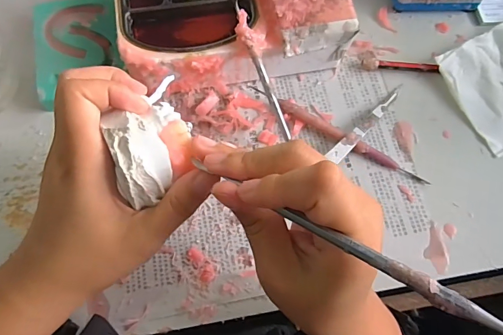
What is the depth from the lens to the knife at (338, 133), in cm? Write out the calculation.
Edges: (253, 86), (426, 184)
Real size across the line of sight ≈ 17.2 cm
Size in the image = √((426 − 253)² + (184 − 86)²) = 199 px
Focal length ≈ 380 px
Distance = focal length × real size ÷ size in the image = 380 × 17.2 ÷ 199 = 32.8 cm
